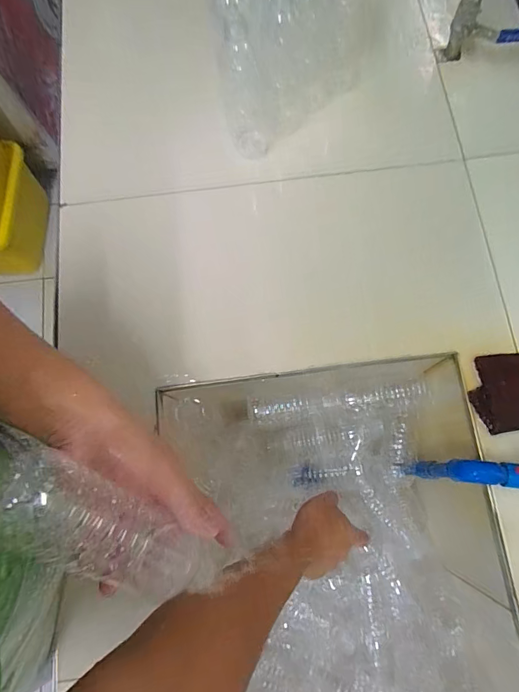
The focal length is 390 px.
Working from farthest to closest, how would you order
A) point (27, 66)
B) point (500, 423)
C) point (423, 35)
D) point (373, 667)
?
point (27, 66), point (423, 35), point (373, 667), point (500, 423)

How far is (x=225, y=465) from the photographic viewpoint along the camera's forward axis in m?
0.587

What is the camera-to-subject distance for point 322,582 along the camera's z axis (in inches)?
21.62

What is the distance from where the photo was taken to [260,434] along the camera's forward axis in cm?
66.0

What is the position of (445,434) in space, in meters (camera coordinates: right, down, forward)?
(0.305, 0.146, 0.602)

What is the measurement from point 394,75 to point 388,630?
0.862 metres

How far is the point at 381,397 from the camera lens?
1.860 ft

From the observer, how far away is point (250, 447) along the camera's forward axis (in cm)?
65.0

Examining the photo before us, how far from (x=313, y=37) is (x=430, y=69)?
0.761 ft

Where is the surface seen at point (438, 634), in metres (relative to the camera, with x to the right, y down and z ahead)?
(0.259, 0.417, 0.519)

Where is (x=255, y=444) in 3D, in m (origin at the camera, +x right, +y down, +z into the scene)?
(-0.004, 0.171, 0.652)

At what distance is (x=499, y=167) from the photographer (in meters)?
0.560

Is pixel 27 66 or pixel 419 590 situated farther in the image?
pixel 27 66

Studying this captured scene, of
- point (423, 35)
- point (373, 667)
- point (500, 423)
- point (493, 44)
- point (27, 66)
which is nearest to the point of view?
point (500, 423)

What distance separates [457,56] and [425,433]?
60.6 cm

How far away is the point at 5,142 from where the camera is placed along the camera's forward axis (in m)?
1.236

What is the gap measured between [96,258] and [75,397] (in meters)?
0.433

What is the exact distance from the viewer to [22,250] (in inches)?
52.05

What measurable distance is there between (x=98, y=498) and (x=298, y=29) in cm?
58.0

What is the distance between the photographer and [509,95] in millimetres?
597

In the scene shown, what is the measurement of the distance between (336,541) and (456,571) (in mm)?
238

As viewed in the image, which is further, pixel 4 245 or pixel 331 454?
pixel 4 245

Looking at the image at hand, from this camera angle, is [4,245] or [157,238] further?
[4,245]
